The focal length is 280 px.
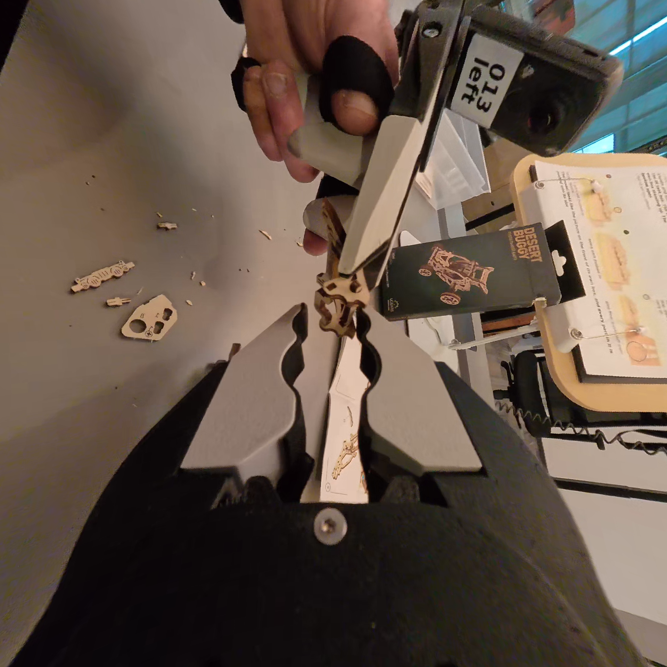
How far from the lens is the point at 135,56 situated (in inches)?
7.61

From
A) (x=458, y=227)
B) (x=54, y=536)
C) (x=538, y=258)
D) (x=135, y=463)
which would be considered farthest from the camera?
(x=458, y=227)

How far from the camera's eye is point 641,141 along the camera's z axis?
380.9 centimetres

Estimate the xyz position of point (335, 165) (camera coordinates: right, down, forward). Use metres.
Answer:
(0.001, -0.072, 0.120)

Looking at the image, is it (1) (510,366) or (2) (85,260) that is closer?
(2) (85,260)

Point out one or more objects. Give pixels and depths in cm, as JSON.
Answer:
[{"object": "clipboard", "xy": [595, 270], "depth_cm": 33.0}, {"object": "table", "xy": [90, 144], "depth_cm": 16.4}, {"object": "dark kit box", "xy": [469, 270], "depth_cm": 32.1}, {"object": "holed plate", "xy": [148, 319], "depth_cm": 16.4}, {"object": "long strip", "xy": [103, 276], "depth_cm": 15.3}, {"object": "small peg", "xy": [117, 301], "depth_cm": 15.5}]

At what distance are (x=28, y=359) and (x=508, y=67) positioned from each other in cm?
28.3

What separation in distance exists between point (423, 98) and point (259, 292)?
16.5 centimetres

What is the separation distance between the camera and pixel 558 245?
30.9 cm

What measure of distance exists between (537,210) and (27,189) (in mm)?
452

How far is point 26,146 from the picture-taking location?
0.471 ft

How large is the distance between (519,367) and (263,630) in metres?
2.051

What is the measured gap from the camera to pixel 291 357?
3.99 inches

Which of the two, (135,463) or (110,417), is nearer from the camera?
(135,463)

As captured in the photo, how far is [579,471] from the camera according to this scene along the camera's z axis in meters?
3.347

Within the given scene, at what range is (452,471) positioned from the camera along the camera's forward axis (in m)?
0.063

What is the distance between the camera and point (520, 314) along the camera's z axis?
1915 mm

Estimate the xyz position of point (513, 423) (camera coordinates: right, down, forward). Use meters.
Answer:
(1.966, 0.990, 3.060)
